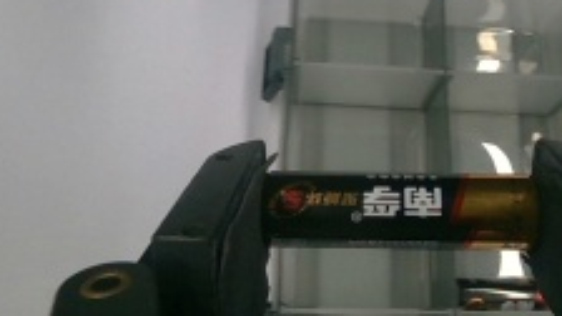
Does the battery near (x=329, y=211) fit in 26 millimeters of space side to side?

Yes

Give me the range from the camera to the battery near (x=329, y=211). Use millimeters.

83 millimeters

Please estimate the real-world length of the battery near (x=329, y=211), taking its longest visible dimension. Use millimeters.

42 millimeters

